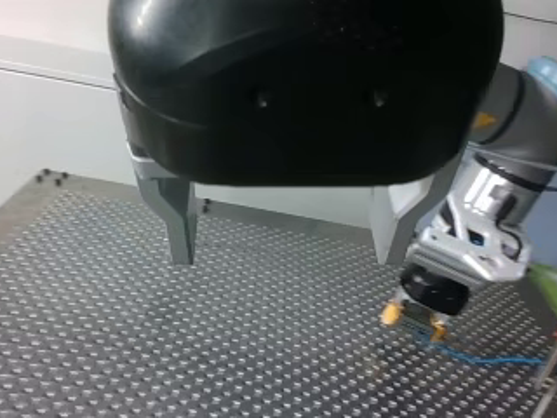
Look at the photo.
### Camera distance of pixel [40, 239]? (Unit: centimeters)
68.9cm

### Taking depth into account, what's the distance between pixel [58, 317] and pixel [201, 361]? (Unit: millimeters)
165mm

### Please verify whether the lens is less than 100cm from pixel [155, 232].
yes

